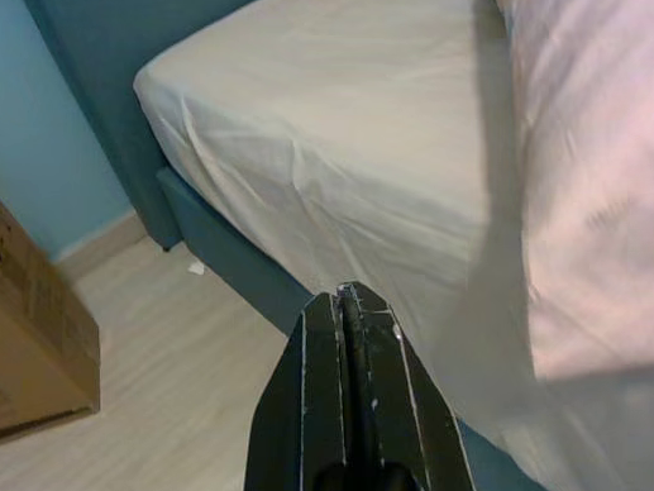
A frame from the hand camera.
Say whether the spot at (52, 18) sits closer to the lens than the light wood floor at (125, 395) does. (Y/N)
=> Y
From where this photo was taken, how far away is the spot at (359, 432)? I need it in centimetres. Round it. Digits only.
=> 7
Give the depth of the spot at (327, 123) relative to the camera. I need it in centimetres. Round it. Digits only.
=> 54
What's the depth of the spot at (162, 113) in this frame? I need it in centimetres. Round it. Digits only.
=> 75
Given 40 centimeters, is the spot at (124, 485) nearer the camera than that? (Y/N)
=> N
